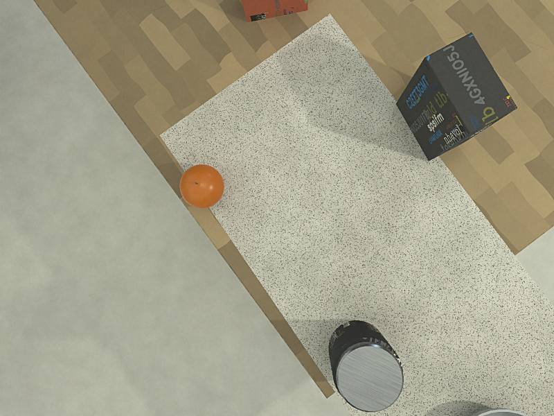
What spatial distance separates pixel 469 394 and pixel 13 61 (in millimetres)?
1533

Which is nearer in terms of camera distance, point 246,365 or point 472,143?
point 472,143

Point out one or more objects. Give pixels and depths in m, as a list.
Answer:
- jar (365, 367): 0.485 m
- box (453, 97): 0.474 m

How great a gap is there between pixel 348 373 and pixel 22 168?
4.158 ft

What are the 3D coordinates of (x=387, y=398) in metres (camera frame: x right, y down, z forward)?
(0.122, 0.210, 0.481)

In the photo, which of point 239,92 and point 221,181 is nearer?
point 221,181

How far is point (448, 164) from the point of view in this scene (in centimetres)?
63.1

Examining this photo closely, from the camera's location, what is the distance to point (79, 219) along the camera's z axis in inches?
52.27

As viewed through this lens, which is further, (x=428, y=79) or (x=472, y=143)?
(x=472, y=143)

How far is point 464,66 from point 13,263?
1.36m

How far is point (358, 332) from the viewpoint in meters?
0.54

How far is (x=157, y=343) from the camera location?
4.202ft

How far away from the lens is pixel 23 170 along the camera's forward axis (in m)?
1.35

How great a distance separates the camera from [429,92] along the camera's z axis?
20.31 inches

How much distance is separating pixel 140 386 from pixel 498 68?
1205mm

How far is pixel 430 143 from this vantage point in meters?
0.59

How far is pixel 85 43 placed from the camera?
27.09 inches

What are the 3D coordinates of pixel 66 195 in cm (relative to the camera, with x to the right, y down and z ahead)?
(-64.7, -3.9, 133.7)
